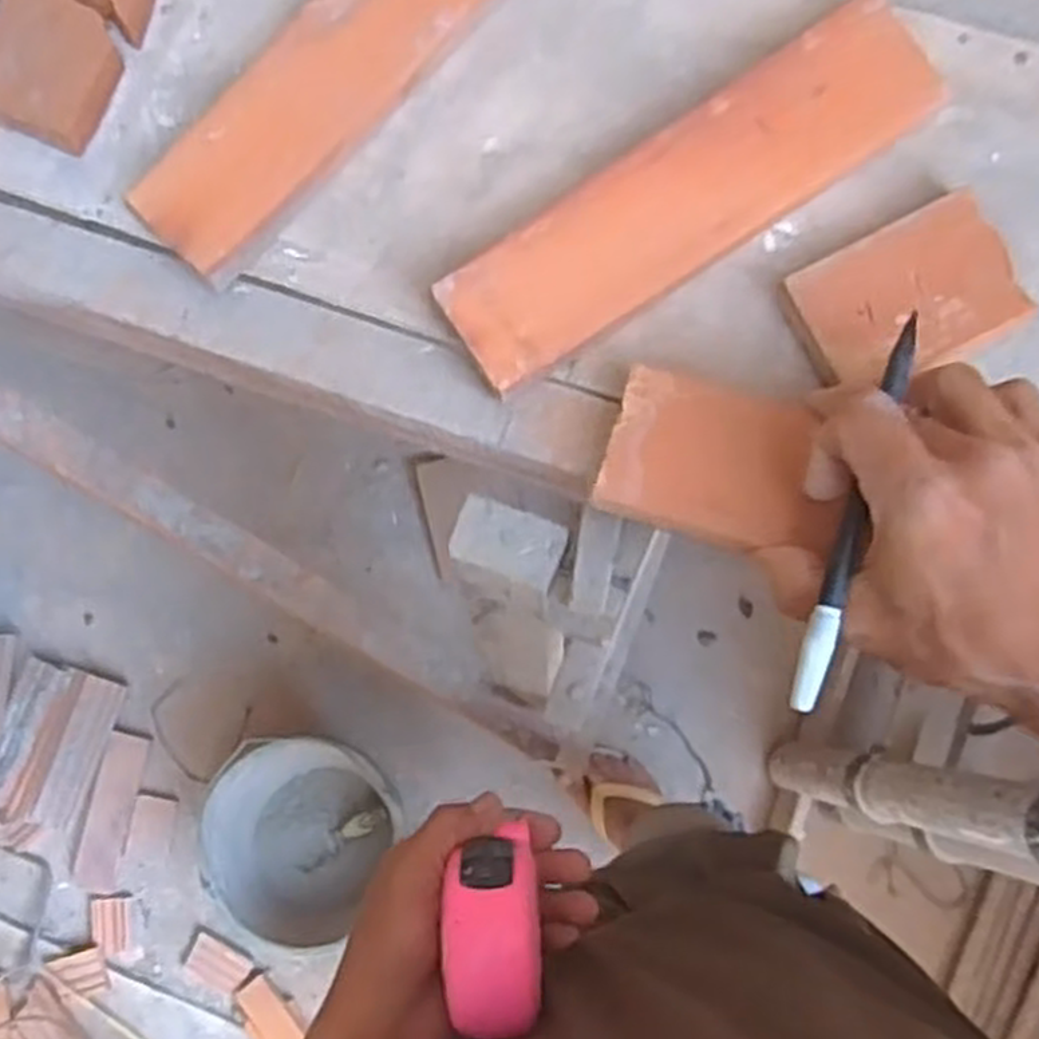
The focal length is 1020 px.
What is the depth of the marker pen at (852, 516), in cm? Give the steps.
Edge pixels: (916, 313), (796, 716)
True size parallel to the image plane: about 15.7 cm
Apparent size = sqrt((916 - 796)^2 + (716 - 313)^2) = 420 px
Depth = focal length * true size / apparent size = 1020 * 15.7 / 420 = 38.1 cm
